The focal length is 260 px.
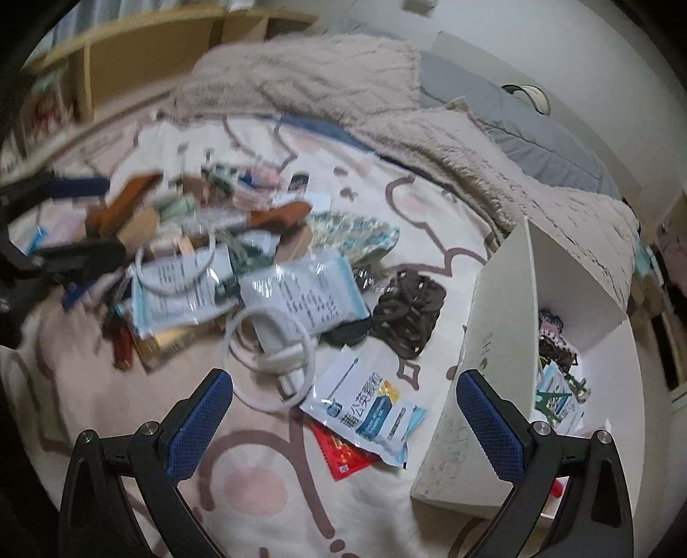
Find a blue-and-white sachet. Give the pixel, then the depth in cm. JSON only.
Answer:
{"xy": [369, 412], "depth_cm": 18.7}

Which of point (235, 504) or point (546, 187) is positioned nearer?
point (235, 504)

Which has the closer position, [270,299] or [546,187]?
[270,299]

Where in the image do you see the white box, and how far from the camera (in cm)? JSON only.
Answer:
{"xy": [494, 326], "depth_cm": 20.8}

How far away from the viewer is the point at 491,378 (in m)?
0.168

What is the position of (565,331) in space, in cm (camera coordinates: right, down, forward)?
(32.7, 5.4, 29.0)

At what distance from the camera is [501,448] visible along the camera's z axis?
2.50 inches

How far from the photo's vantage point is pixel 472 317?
27.3cm

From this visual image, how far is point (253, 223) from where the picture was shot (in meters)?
0.250

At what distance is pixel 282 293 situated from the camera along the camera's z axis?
8.47 inches

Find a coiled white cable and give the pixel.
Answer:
[275, 356]

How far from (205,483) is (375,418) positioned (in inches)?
5.55

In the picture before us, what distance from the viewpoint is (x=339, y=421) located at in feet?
0.606

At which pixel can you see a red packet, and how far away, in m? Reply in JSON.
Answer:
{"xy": [344, 455], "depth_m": 0.175}

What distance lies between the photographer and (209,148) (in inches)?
15.11

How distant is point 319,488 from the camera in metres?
0.158

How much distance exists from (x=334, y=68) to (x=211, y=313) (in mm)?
665

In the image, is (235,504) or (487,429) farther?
(235,504)

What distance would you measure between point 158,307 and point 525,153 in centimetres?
89.2

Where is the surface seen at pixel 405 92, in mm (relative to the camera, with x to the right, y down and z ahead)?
(164, -538, 544)

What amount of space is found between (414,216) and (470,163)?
17.1cm
